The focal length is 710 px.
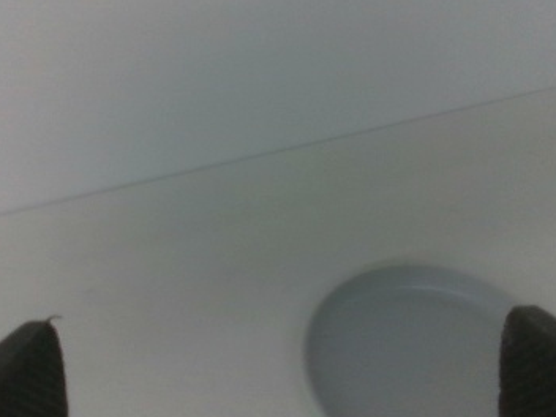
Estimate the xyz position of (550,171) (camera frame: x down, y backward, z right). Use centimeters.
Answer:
(-3.6, -69.1, 26.1)

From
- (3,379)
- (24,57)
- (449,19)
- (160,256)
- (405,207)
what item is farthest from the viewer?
(449,19)

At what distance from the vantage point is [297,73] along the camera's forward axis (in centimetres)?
67.8

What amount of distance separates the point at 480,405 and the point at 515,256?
0.16 meters

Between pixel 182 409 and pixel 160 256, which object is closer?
pixel 182 409

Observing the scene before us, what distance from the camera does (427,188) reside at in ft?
2.22

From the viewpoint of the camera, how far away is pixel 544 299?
57.5 centimetres

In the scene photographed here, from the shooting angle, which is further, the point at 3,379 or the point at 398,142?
the point at 398,142

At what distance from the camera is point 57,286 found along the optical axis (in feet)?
1.93

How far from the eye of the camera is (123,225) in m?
0.64

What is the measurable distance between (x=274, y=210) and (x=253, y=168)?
6.5cm

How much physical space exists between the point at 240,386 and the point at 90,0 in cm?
31.5

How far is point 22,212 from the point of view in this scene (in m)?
0.65

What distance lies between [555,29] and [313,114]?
285 millimetres

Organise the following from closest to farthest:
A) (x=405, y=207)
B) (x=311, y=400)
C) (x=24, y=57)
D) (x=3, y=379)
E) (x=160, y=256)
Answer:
(x=3, y=379) < (x=311, y=400) < (x=24, y=57) < (x=160, y=256) < (x=405, y=207)

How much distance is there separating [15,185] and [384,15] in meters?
0.37

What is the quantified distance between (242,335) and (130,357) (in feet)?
0.28

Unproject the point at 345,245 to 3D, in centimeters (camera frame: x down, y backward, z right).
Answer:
(3.2, -62.1, 5.8)

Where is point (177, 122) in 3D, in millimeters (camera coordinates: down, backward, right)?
(-80, -661, -93)

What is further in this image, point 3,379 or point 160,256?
point 160,256

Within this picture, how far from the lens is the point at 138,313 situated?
22.23 inches

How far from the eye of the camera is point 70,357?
21.07 inches

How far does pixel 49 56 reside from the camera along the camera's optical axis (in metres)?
0.57
